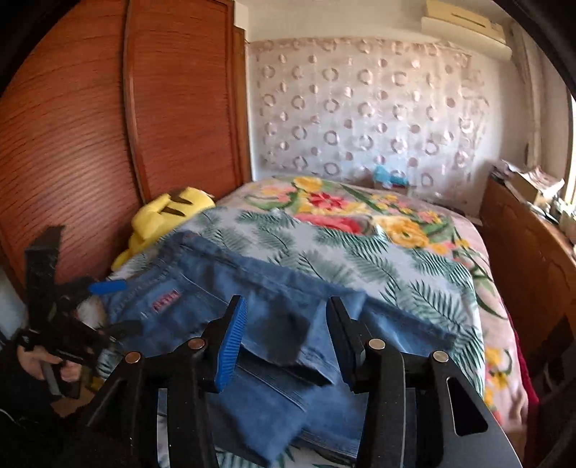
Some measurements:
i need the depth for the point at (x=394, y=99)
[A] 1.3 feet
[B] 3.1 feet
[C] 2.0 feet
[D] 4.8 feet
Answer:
[D]
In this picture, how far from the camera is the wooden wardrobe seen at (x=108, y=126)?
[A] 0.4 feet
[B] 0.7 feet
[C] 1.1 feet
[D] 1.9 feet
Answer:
[D]
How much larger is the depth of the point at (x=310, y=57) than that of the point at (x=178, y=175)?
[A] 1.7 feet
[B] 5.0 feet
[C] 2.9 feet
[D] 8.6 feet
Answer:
[A]
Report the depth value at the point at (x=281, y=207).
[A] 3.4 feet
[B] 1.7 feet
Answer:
[A]
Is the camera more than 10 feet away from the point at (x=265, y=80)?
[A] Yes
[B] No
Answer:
[B]
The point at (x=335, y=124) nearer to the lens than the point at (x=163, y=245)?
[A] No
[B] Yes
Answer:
[A]
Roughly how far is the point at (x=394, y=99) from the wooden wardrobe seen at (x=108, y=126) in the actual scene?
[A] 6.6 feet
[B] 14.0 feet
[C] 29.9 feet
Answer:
[A]
